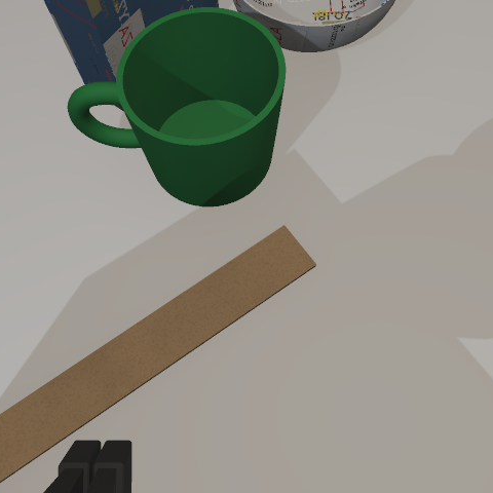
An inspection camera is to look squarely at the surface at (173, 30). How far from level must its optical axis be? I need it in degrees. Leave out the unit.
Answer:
2
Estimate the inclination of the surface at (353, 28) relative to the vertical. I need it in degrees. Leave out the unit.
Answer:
4
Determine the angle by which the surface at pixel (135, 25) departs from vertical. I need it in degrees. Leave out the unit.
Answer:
0
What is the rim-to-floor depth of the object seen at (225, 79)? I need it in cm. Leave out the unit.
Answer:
5.8
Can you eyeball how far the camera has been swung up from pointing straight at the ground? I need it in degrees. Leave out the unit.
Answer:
20
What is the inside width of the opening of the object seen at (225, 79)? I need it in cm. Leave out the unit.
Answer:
6.6
